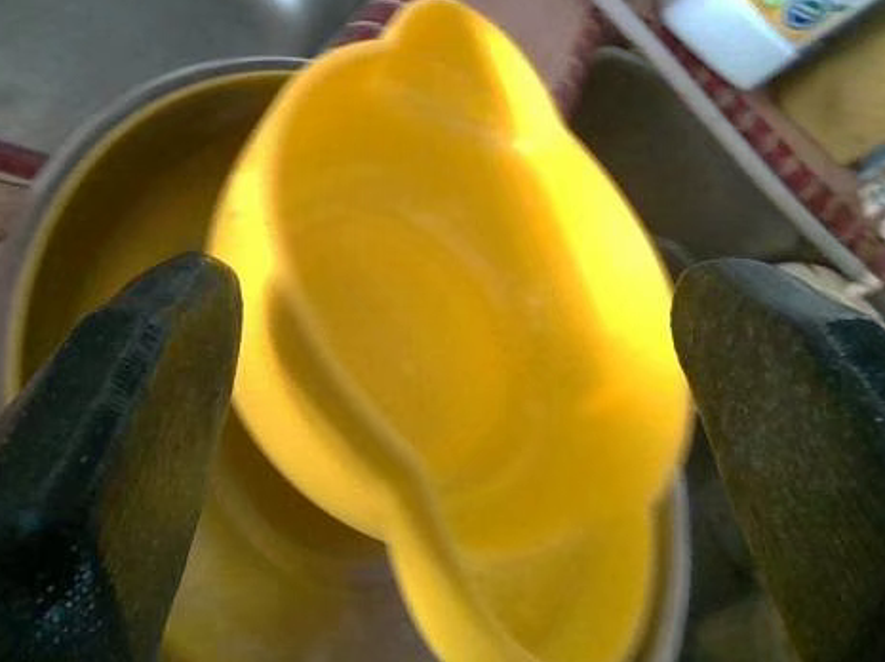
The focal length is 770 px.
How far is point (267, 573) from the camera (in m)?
0.15
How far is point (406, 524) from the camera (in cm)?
11.6
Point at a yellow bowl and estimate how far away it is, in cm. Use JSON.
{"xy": [461, 377], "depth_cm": 19.6}
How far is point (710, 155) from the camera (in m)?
0.42
